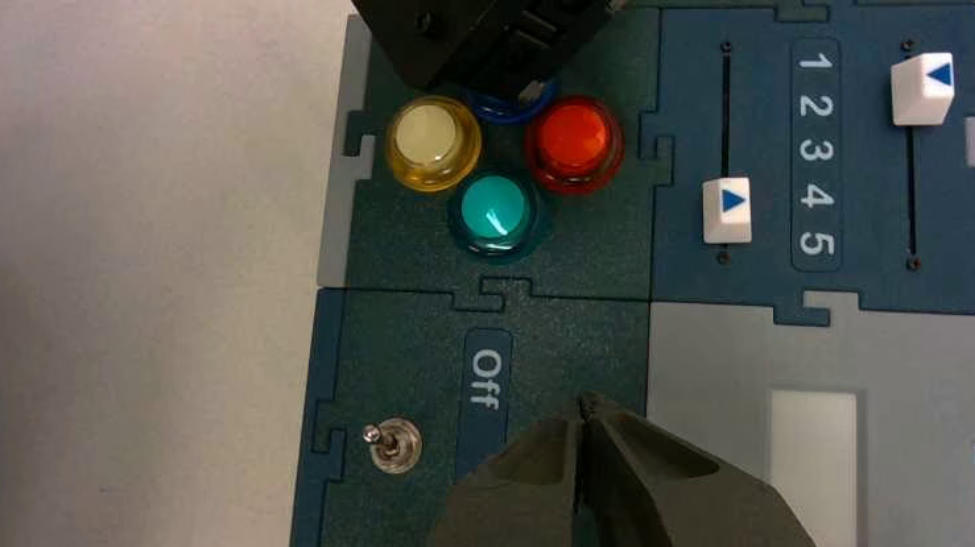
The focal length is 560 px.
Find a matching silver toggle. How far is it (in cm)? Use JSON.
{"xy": [391, 447], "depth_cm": 16.8}
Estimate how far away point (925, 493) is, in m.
0.16
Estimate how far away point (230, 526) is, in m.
0.26
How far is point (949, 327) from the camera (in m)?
0.16
